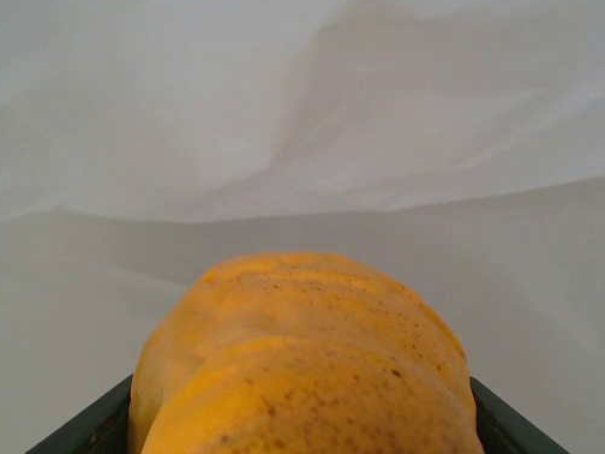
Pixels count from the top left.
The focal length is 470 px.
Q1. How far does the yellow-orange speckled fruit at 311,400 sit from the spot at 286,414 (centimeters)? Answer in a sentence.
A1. Measured point to point, the spot at 286,414 and the yellow-orange speckled fruit at 311,400 are 0.4 centimeters apart.

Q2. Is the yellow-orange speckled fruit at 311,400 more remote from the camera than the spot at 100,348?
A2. No

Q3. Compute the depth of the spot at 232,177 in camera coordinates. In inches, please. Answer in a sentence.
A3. The distance between the lens and the spot at 232,177 is 11.6 inches.

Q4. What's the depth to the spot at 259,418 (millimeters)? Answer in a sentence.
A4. Relative to the camera, the spot at 259,418 sits at a depth of 61 millimeters.

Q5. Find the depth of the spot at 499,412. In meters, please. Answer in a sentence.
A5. The range from the camera to the spot at 499,412 is 0.081 meters.

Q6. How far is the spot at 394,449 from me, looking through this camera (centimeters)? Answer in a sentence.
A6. Looking through the camera, the spot at 394,449 is about 6.1 centimeters away.

